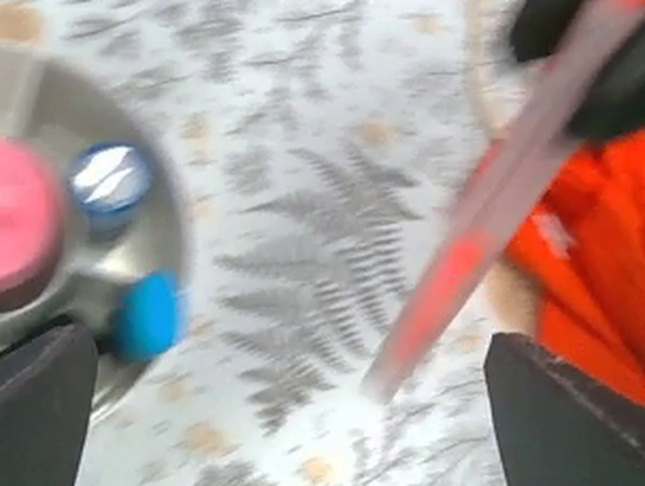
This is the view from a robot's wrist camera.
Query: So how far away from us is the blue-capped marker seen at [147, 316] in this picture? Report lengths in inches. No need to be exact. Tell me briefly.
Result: 10 in, roughly.
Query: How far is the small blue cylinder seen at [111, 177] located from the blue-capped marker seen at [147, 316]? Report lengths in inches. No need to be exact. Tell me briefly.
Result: Around 3 in.
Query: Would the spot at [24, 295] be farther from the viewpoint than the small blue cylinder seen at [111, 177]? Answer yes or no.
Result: No
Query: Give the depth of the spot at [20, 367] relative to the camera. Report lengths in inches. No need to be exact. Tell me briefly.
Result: 5 in, roughly.
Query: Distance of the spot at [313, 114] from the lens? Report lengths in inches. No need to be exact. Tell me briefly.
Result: Its depth is about 18 in.
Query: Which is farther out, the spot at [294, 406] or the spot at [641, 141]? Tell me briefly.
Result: It would be the spot at [641, 141].
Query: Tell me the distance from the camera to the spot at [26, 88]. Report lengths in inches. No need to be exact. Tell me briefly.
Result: Close to 12 in.
